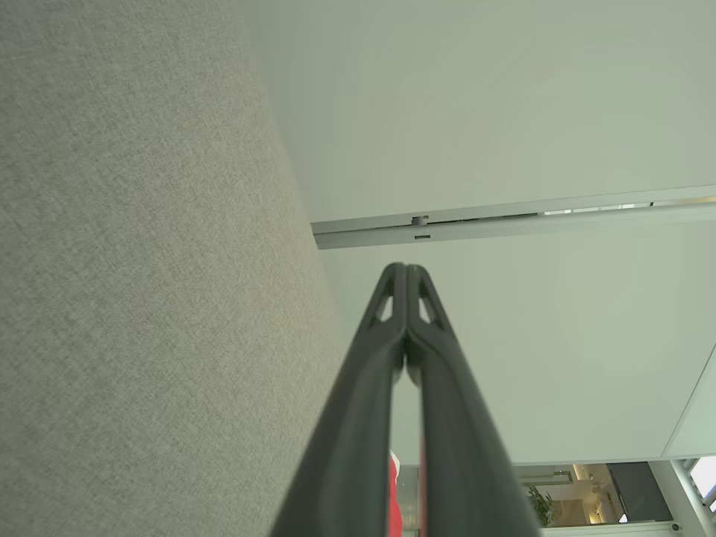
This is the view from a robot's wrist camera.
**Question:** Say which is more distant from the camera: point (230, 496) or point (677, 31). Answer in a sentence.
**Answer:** It's point (677, 31).

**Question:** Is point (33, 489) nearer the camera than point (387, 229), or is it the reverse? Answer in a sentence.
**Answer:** Point (33, 489) is in front.

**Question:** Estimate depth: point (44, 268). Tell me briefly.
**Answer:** Depth: 14.2 centimeters.

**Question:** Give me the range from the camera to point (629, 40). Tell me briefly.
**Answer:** Looks like 50.9 centimeters.

